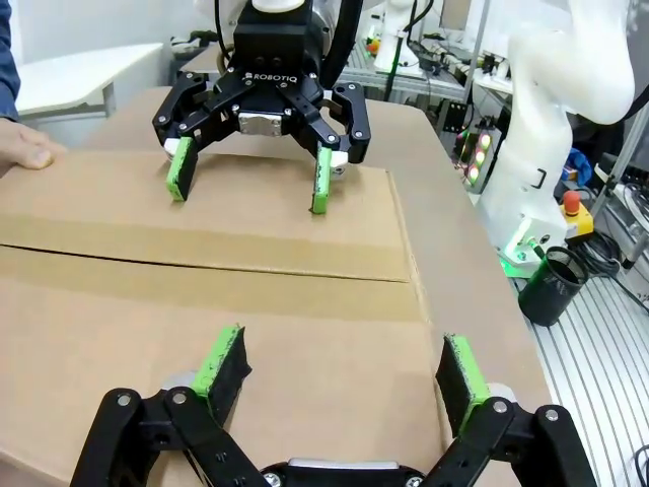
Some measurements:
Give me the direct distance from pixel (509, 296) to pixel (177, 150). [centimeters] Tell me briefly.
About 33.5 cm, straight-line.

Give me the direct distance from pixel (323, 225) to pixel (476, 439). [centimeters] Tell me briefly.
About 16.2 cm, straight-line.

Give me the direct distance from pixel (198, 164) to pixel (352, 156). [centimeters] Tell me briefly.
About 11.6 cm, straight-line.

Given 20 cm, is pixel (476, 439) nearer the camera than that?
yes

